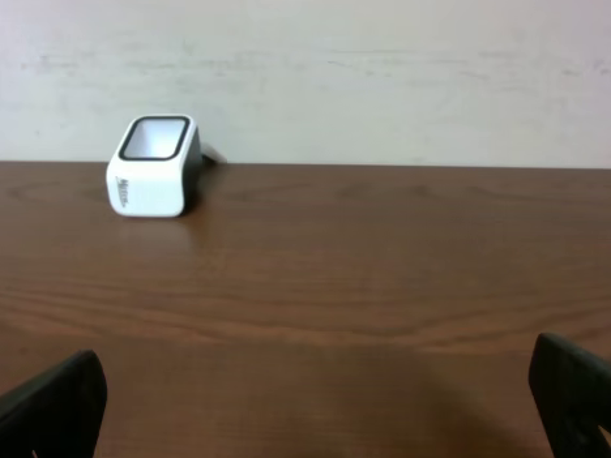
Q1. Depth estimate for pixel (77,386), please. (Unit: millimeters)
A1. 83 mm

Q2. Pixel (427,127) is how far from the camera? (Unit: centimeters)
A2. 56 cm

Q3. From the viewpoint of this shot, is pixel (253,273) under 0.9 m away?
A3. yes

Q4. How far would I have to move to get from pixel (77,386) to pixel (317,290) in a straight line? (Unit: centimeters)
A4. 30 cm

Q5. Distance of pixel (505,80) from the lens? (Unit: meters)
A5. 0.52 m

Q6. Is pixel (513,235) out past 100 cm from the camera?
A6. no

